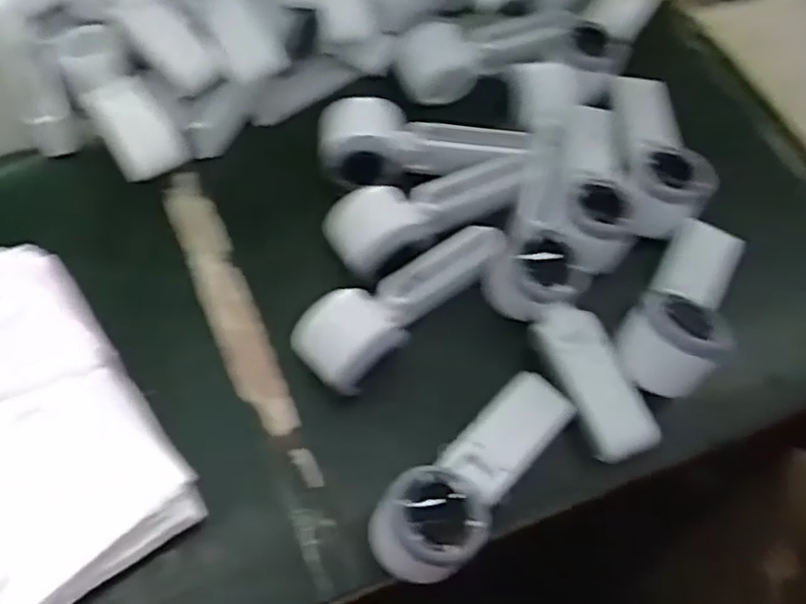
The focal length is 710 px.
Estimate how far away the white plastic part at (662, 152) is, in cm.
57.9
